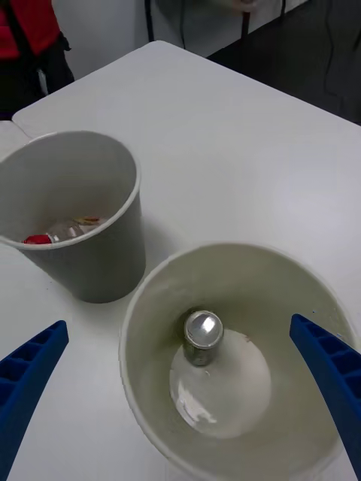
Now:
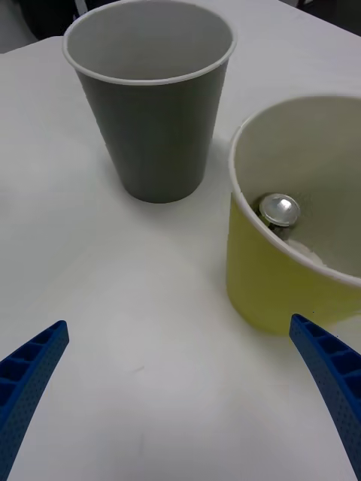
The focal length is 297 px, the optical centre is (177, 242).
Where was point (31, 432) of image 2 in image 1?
out of view
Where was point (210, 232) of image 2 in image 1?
hidden
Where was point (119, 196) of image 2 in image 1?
[67, 299]
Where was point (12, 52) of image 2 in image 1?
out of view
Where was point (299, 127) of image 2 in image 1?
[203, 269]
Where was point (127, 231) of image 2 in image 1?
[75, 338]
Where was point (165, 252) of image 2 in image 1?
[111, 357]
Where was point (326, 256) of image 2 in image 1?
[262, 349]
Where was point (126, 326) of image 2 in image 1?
[75, 446]
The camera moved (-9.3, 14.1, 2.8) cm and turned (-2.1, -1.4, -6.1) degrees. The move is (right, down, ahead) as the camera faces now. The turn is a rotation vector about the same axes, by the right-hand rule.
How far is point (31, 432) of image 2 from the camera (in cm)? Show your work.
In image 1: out of view, so can't triangulate
Depth by eye ≈ 32.3 cm
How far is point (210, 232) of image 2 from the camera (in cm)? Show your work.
In image 1: hidden, so can't triangulate
Depth by eye ≈ 47.1 cm
